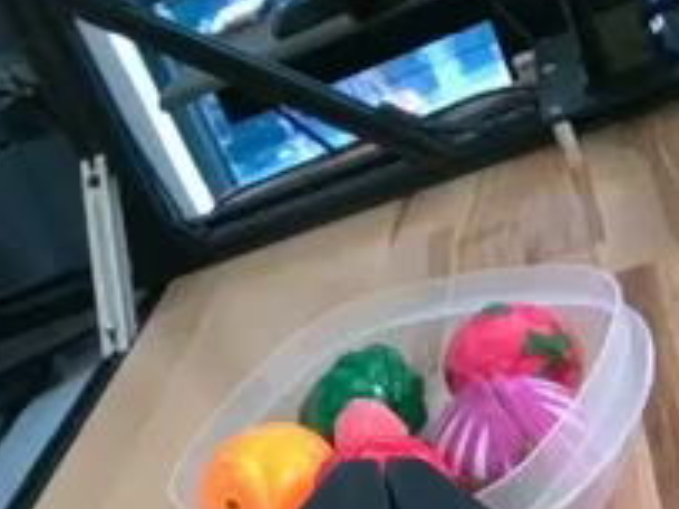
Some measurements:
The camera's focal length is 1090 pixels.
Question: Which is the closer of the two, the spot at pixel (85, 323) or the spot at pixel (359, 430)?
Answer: the spot at pixel (359, 430)

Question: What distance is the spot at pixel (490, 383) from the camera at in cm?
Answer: 38.8 centimeters

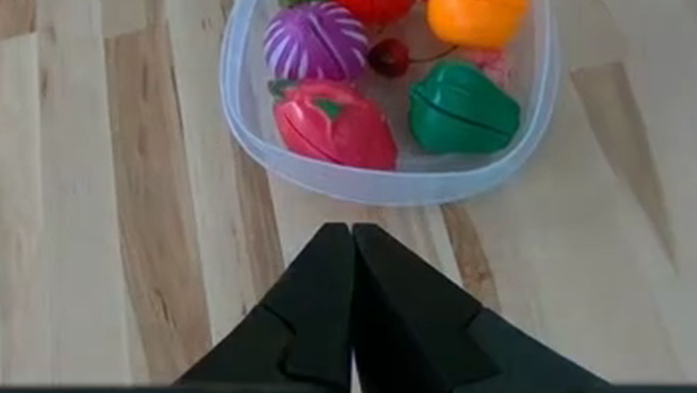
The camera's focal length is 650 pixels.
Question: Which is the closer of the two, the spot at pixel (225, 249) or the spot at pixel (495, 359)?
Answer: the spot at pixel (495, 359)

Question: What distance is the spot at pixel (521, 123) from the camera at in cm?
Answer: 36.6 centimeters

